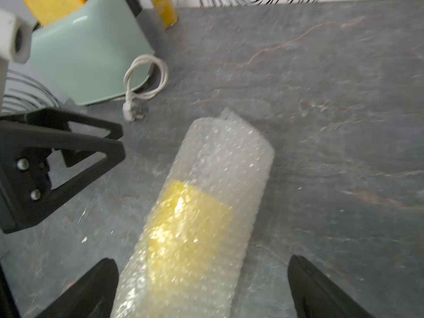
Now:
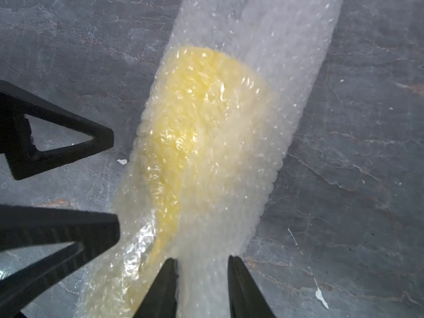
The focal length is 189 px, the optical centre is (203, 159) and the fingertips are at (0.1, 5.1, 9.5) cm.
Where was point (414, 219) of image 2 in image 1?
out of view
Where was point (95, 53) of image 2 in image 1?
[136, 170]
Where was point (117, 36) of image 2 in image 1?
[150, 159]
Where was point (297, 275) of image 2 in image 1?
out of view
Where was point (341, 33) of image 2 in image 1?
[295, 155]
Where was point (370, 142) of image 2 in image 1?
[329, 239]
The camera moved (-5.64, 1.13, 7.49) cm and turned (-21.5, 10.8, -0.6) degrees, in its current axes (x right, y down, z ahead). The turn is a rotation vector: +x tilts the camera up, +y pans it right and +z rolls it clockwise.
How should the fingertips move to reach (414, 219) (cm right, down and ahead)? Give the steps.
Same point in image 1: out of view, so can't triangulate
Estimated depth: about 16.0 cm
Right of the camera: about 17.9 cm
Down from the camera: about 4.8 cm
From the fingertips = (right, down, depth) - fingertips = (17.9, 4.8, 16.0) - (0.1, 5.1, 9.5) = (17.8, -0.3, 6.5) cm
Between the fingers? no
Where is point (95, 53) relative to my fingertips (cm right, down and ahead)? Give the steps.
Same point in image 1: (136, 170)
Lens distortion: small, but non-square pixels can throw off triangulation
Estimated depth: about 22.4 cm
Right of the camera: about -12.9 cm
Down from the camera: about -11.7 cm
From the fingertips = (right, down, depth) - fingertips = (-12.9, -11.7, 22.4) - (0.1, 5.1, 9.5) = (-13.0, -16.8, 12.9) cm
Between the fingers? no
